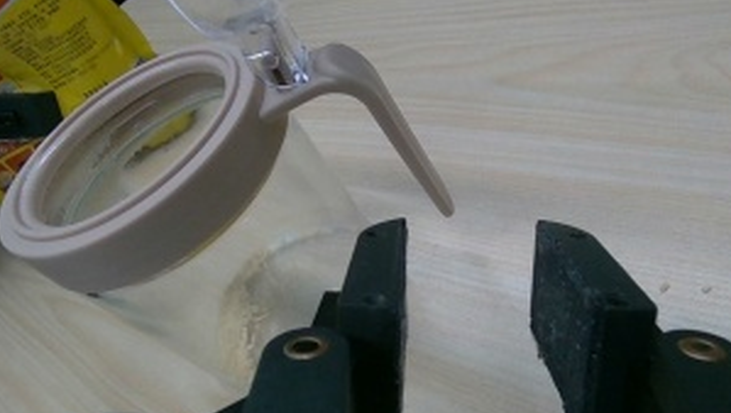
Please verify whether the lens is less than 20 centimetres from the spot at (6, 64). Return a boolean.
false

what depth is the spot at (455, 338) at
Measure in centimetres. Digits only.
17.2

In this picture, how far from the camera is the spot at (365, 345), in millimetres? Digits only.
75

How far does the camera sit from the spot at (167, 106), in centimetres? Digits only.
17.9

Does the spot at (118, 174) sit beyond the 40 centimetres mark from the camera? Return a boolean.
false

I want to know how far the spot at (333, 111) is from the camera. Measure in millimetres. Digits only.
292

